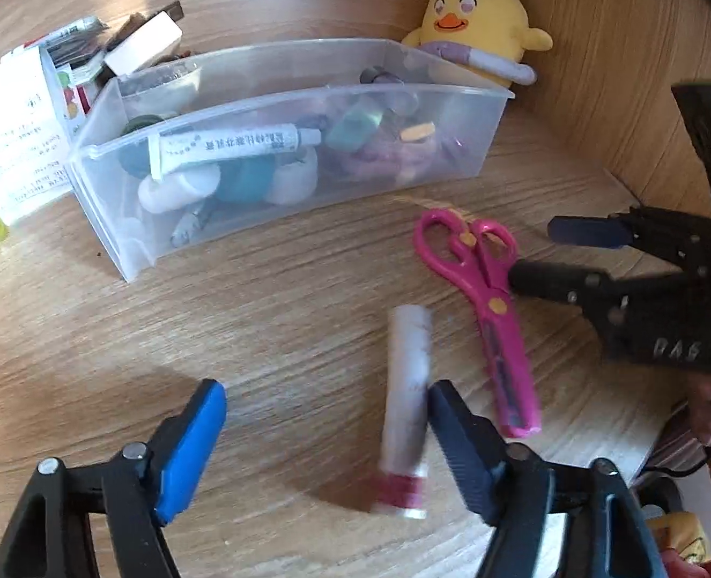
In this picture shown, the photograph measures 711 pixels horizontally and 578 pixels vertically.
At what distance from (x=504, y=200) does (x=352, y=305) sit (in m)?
0.150

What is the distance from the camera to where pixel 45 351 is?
0.112 metres

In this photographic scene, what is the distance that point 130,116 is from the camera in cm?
20.5

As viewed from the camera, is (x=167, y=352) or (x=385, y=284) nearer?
(x=167, y=352)

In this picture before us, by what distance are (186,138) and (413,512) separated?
0.166 meters

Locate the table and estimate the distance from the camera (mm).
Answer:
(274, 286), 153 mm

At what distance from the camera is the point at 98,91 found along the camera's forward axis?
191 millimetres

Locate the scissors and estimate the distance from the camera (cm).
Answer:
(483, 297), 15.2 cm

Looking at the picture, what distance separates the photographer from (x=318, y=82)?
26.2 cm

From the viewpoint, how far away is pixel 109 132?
14.1 cm

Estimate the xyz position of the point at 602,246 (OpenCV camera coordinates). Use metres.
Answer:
(0.155, -0.028, 0.162)

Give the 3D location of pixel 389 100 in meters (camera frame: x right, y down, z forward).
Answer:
(0.019, -0.096, 0.148)

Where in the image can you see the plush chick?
(481,29)

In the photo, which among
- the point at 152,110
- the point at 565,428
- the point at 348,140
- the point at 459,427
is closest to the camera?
the point at 459,427

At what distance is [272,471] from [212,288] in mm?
90

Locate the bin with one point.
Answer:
(285, 163)

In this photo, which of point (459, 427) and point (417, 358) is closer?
point (459, 427)

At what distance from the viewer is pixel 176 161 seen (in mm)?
118

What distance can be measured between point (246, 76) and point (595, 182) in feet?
1.193

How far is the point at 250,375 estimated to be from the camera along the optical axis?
0.124 meters

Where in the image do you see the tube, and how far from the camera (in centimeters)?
(406, 409), 11.1 centimeters

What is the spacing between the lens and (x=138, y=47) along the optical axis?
0.187m
